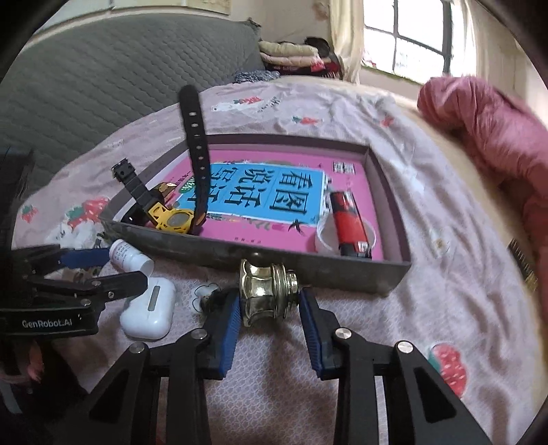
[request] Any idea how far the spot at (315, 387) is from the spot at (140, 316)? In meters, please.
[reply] 0.13
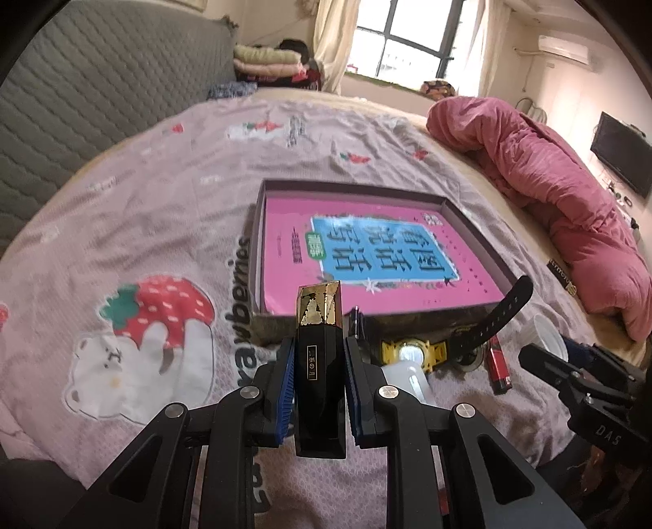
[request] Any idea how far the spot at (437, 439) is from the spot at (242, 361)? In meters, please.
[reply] 0.15
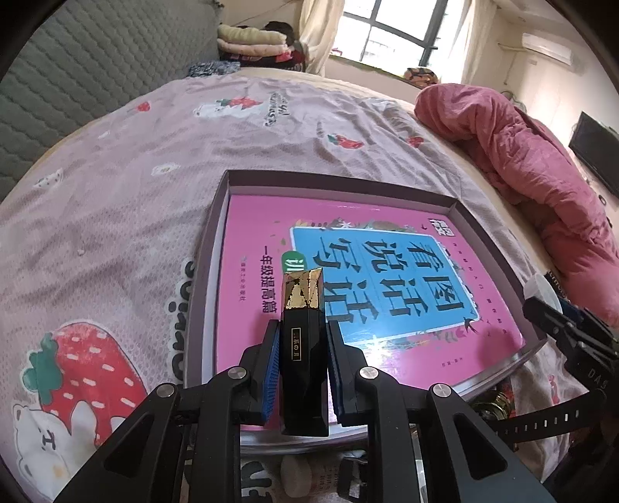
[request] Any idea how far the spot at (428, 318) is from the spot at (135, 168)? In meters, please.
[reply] 0.36
